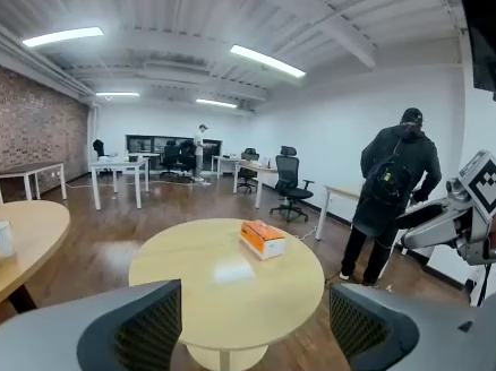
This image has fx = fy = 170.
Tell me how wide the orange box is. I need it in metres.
roughly 0.105m
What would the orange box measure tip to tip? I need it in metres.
roughly 0.159m
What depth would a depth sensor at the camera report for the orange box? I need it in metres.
roughly 0.518m
